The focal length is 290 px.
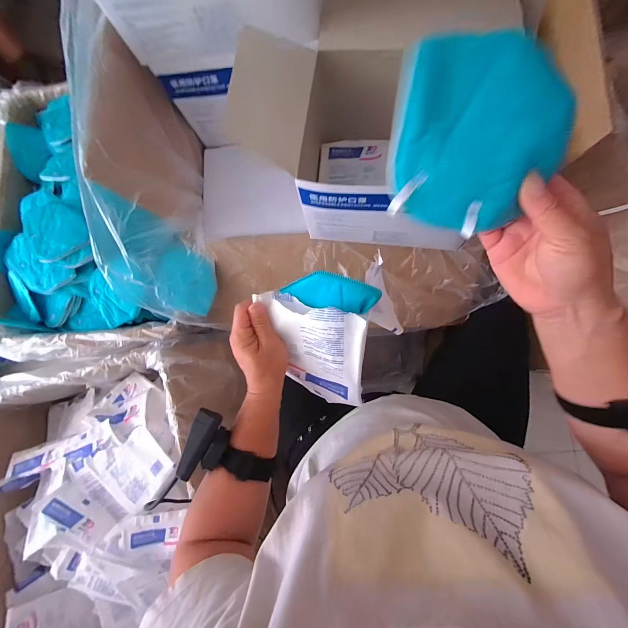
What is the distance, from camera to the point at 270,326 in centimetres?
32.8

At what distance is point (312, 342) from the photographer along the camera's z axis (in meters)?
0.322

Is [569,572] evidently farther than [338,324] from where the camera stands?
No

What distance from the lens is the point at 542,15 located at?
353mm

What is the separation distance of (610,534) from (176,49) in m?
0.665

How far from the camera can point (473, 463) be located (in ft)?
0.835

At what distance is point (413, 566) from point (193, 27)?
60.7 cm

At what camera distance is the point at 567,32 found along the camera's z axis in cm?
32.9

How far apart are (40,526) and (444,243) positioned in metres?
0.892

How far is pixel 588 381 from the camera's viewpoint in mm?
241

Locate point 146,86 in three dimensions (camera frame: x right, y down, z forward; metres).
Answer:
(-0.253, -0.344, 0.432)

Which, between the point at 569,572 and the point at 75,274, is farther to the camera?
the point at 75,274

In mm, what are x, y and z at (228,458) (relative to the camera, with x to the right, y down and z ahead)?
(-94, 160, 315)

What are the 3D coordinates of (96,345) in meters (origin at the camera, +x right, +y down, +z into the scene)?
(-0.422, 0.061, 0.552)

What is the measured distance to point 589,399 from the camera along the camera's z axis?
247 millimetres

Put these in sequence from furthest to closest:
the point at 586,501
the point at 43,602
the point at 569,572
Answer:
1. the point at 43,602
2. the point at 586,501
3. the point at 569,572

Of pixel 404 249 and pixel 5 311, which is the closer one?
pixel 404 249

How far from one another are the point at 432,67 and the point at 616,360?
0.249 meters

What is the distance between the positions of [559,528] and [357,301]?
0.730ft

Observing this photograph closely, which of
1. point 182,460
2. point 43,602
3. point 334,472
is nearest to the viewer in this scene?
point 334,472

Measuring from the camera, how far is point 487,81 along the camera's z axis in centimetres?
16.4

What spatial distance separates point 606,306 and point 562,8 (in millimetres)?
379

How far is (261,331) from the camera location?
0.321 meters
